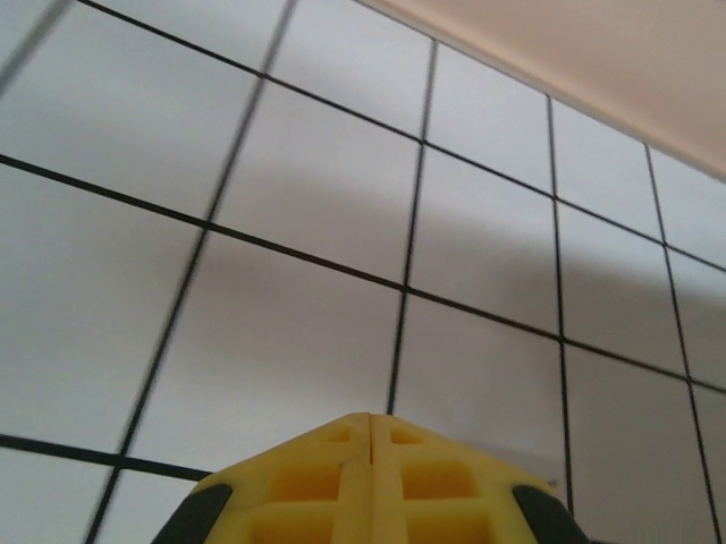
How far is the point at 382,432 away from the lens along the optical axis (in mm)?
81

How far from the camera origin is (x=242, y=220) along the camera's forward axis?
0.209 meters

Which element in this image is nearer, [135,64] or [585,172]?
[135,64]

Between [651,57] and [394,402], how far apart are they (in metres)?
0.338

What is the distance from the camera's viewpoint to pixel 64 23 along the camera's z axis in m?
0.214

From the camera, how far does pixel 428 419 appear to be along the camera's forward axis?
205mm

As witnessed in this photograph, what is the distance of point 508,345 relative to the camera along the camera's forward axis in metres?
0.238

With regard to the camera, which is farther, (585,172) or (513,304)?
(585,172)

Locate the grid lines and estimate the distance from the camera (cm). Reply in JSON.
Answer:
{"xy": [169, 328], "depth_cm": 17.9}

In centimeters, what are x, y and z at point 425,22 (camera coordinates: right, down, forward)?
(4.7, -18.3, 32.3)

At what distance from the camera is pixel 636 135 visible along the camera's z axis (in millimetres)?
368

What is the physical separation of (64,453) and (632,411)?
275 millimetres

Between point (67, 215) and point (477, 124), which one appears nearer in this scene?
point (67, 215)

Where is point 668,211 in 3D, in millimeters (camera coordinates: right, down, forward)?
(237, -49, 343)

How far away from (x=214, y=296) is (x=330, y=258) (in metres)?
0.057

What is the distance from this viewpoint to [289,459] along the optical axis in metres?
0.072

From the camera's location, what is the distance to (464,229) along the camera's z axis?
258 mm

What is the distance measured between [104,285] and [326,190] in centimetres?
11.1
